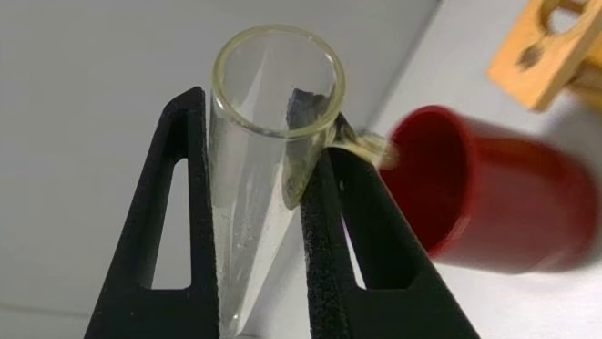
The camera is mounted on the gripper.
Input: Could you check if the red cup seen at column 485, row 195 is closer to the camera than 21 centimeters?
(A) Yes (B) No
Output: (B)
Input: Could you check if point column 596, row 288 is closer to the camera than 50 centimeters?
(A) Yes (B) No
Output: (A)
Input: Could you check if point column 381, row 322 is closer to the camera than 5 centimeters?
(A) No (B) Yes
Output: (A)
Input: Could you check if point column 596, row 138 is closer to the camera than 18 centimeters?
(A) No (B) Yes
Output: (A)
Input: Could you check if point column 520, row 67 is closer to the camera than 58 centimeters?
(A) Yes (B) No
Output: (A)
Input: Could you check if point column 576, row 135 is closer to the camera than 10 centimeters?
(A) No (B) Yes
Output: (A)
